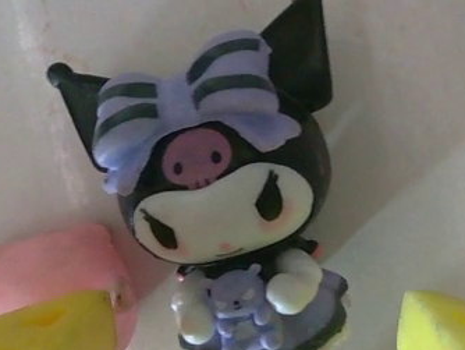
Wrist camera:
- The pink pig won't move. To reach it, does the figurine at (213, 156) go up or down in the image?
- Down
- Measured against the pink pig, does the figurine sit left or right in the frame?
- Right
